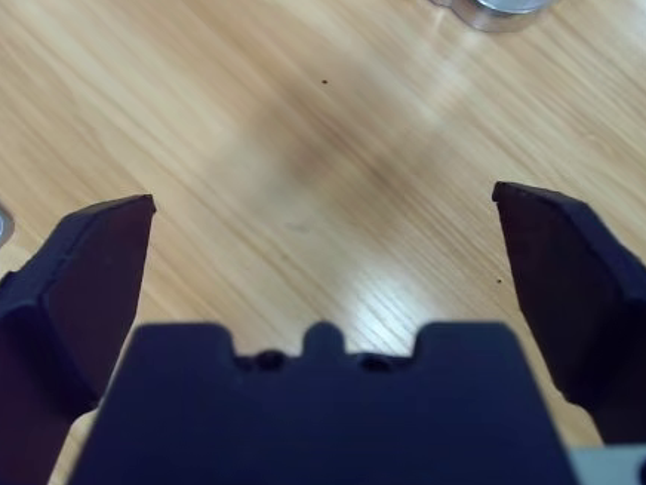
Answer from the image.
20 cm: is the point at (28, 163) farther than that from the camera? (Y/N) Y
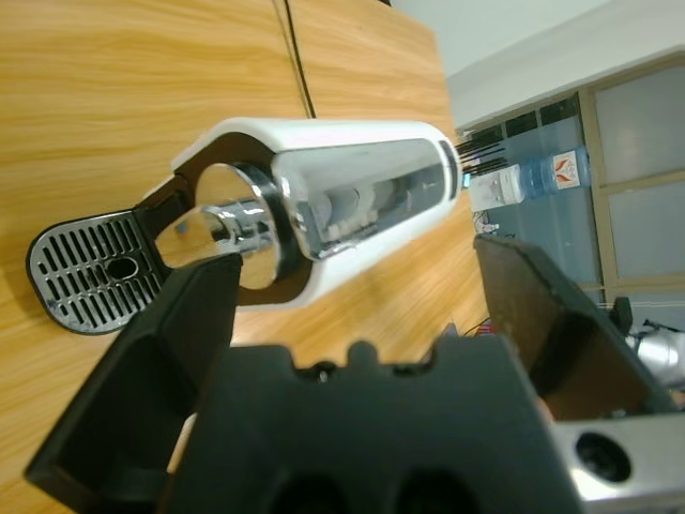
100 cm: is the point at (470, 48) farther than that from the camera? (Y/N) Y
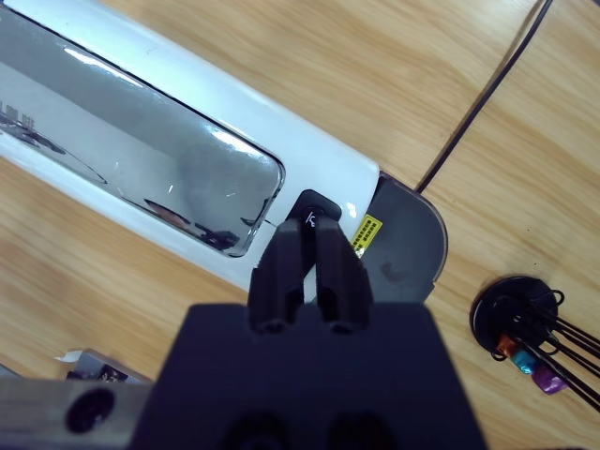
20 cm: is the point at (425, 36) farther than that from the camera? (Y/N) Y
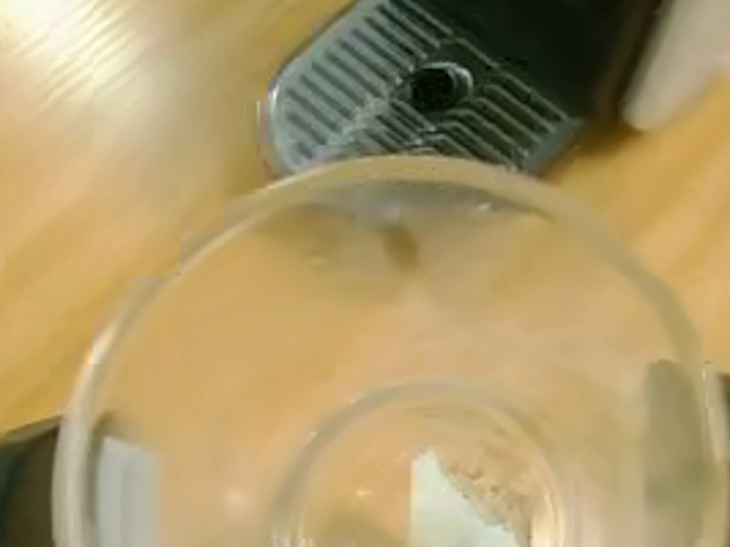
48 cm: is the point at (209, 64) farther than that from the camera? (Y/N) N
